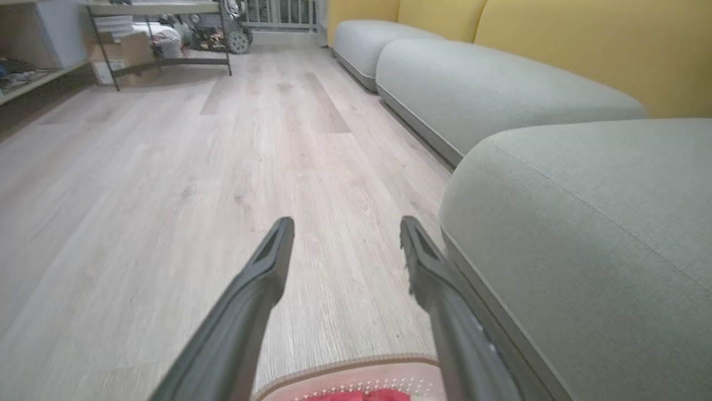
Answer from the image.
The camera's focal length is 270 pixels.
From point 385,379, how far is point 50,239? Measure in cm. 90.6 cm
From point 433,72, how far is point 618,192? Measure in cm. 90.0 cm
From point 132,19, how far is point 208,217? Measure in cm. 203.3 cm
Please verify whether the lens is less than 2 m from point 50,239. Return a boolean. True
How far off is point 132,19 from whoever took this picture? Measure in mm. 1844 mm
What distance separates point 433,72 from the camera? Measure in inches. 43.9 in
